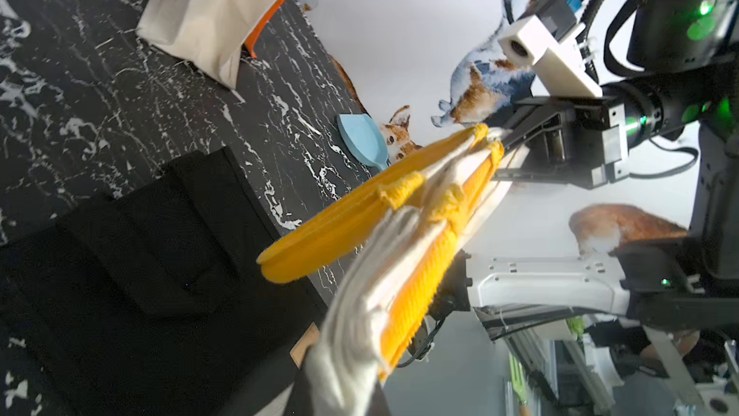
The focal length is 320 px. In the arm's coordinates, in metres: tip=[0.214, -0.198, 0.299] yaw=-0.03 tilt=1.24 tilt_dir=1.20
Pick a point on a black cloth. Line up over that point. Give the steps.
Black cloth: pixel (137, 299)
Where the gripper would land: (92, 407)
Error right in the image ≈ 0.005 m
Error up in the image ≈ 0.078 m
Image right, in the arm's axes = (cos(yaw), sin(yaw)) = (cos(-0.03), sin(-0.03)) = (1.000, -0.030)
Image up, in the arm's axes = (-sin(yaw), cos(yaw)) = (0.030, 1.000)
Move = error right · image right + error up · image up = 0.005 · (1.000, -0.030) + 0.078 · (0.030, 1.000) = (0.007, 0.078) m
Target = tip + move = (0.214, -0.198) + (0.007, 0.078) = (0.221, -0.120) m
Length of the move = √(0.007² + 0.078²) = 0.078 m
Lined up before moving (within 0.02 m)? 0.078 ≥ 0.02, so no
